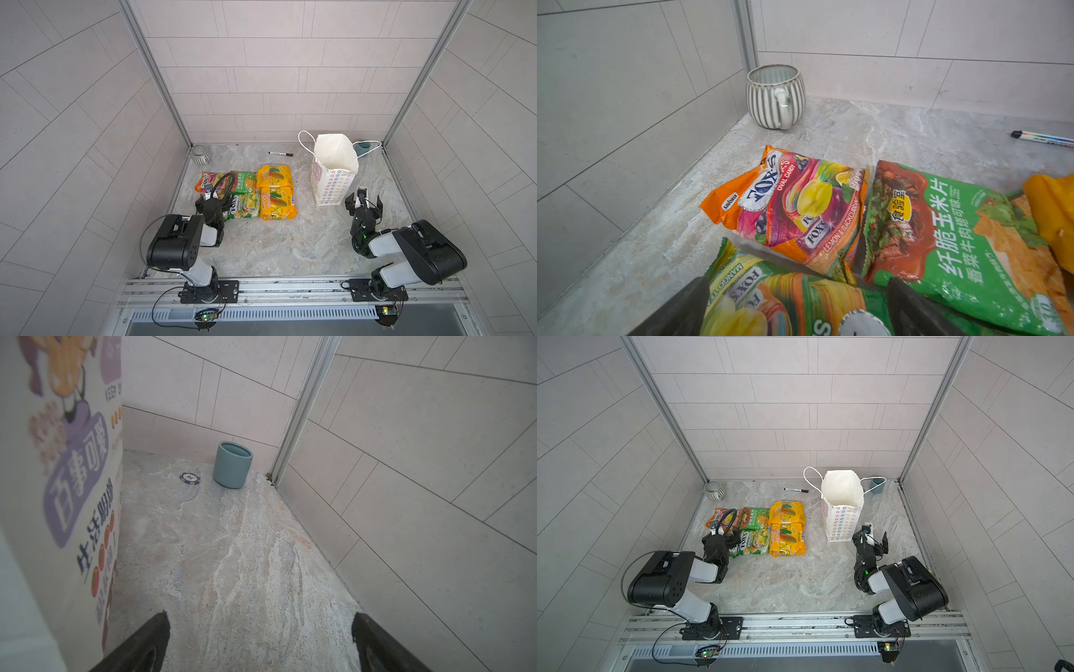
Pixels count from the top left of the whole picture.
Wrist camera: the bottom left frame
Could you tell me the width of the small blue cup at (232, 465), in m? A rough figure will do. 0.07 m.
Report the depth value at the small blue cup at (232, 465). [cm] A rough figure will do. 39 cm.
